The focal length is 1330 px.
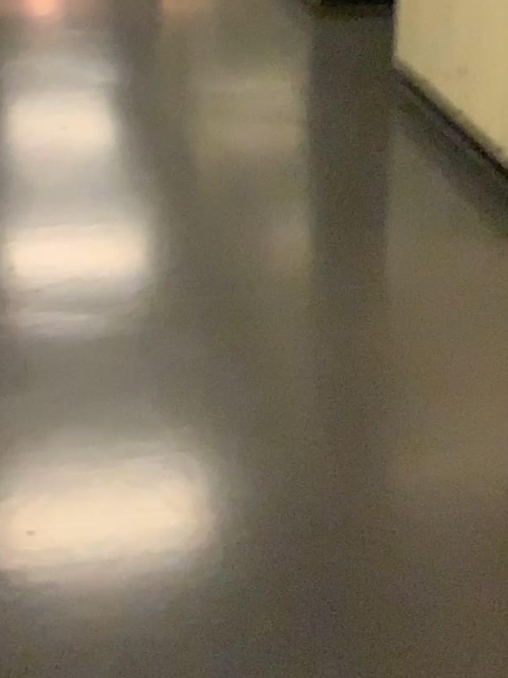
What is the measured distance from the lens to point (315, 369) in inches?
119

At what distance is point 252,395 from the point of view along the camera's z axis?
2921 millimetres

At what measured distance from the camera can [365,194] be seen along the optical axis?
3998 mm

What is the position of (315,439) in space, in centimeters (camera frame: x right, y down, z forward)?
(12, 20, 275)

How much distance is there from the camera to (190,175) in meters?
4.17

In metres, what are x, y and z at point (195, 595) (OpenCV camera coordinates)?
(-0.10, 0.42, 2.31)

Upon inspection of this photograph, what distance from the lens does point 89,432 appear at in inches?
110

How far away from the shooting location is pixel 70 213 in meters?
3.88

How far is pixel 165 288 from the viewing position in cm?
342

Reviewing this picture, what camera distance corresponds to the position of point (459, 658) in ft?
7.09

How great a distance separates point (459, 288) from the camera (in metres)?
3.39
